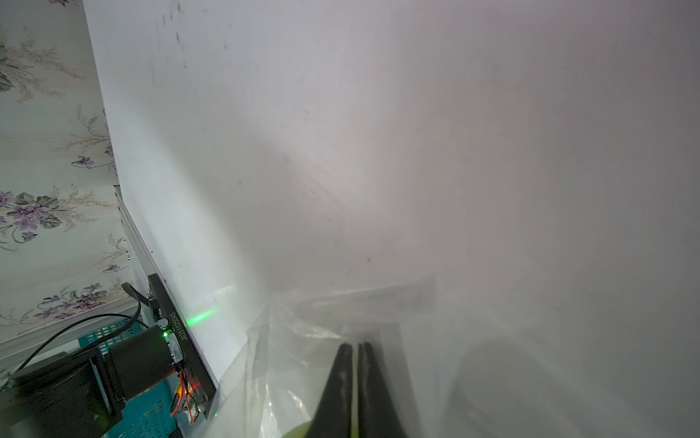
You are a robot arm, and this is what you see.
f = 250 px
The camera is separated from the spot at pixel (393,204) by 69 mm.
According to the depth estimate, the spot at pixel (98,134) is 404 mm from the camera.
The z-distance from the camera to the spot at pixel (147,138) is 216 mm.
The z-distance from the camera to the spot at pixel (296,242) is 102 mm.
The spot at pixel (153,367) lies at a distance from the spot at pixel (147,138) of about 246 mm.
